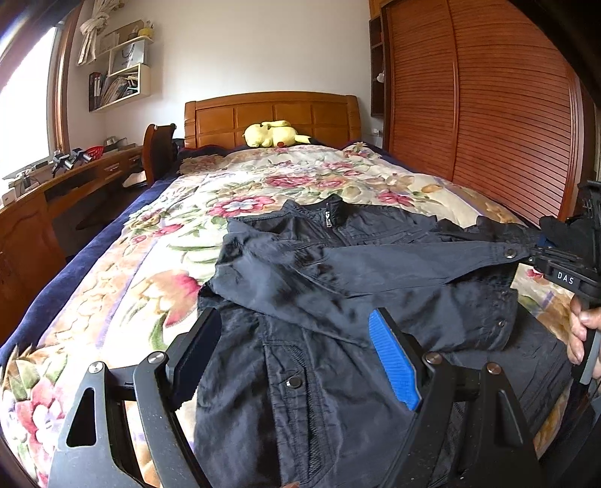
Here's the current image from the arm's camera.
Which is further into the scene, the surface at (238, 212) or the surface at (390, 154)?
The surface at (390, 154) is farther.
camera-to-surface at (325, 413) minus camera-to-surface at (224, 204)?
About -557 millimeters.
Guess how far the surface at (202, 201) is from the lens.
It's about 778 millimeters away.
